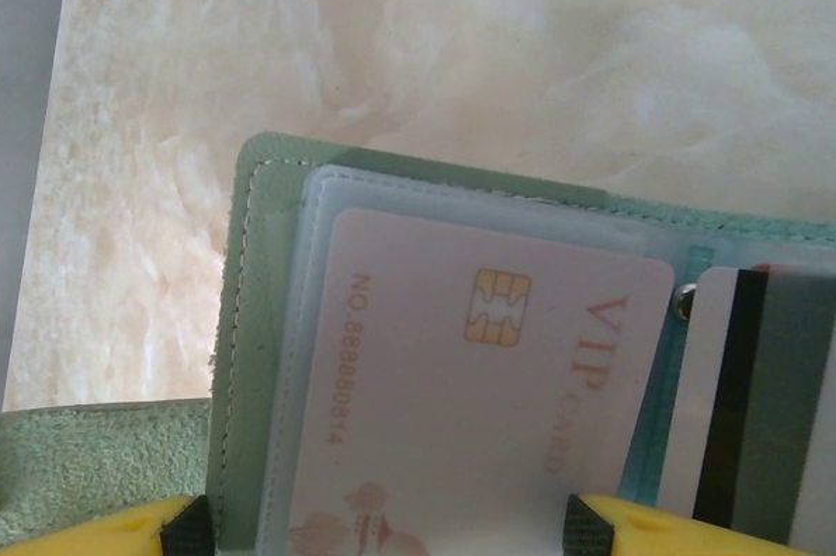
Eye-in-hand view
Image-frame direction for moving the dark strip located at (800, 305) into line with the gripper: left or right?
Answer: Left.
Determine whether the gripper, moving straight ahead, would come within 2.3 cm of the white credit card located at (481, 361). Is it so? (Y/N)
Answer: N.
